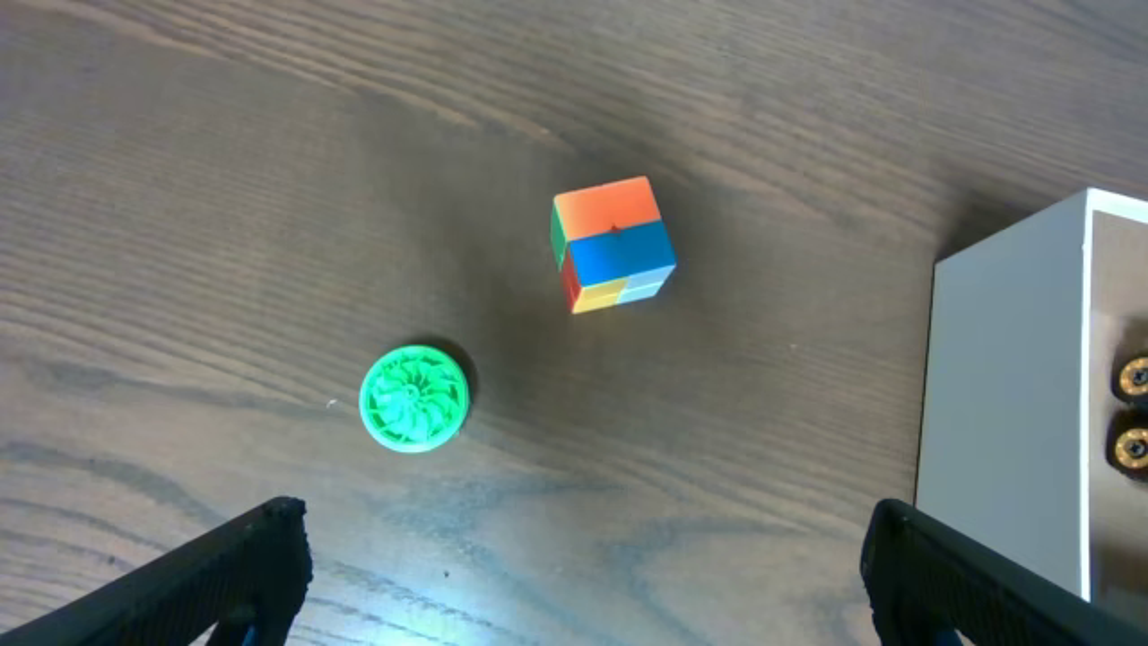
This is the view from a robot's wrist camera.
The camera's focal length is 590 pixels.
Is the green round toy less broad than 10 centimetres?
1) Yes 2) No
1

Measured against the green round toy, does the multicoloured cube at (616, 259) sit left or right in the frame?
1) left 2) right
2

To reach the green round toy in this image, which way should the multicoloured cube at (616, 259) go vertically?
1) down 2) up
1

